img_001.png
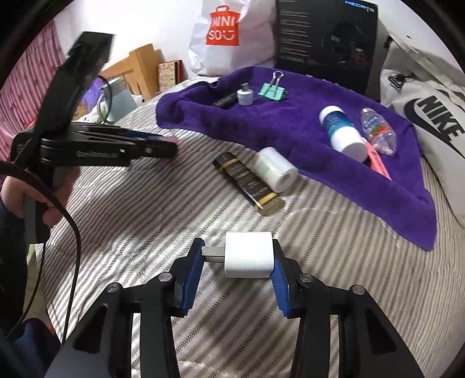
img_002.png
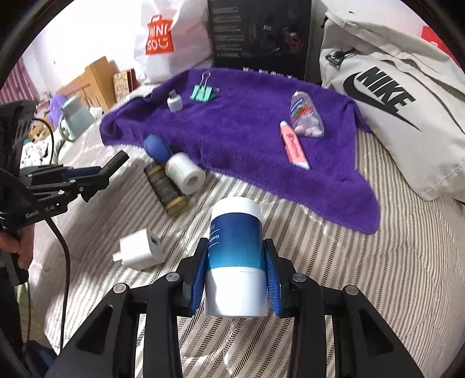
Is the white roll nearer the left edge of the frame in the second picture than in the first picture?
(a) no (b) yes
b
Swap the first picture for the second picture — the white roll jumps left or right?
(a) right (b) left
b
